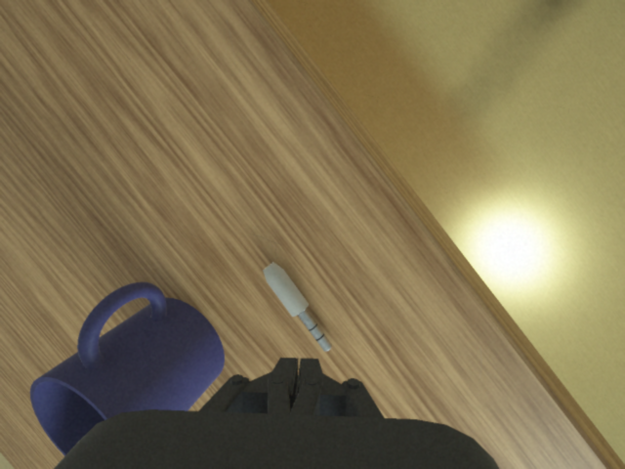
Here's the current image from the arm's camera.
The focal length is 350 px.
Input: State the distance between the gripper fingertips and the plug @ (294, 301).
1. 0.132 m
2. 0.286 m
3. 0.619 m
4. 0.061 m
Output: 4.
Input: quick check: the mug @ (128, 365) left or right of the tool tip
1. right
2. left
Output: 2.
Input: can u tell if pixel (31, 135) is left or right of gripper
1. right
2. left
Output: 2.
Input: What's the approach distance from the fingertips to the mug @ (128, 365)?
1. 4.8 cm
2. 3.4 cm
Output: 1.
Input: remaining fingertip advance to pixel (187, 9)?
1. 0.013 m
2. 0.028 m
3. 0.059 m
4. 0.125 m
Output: 3.
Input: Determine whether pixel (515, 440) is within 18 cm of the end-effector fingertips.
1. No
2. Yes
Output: 2.
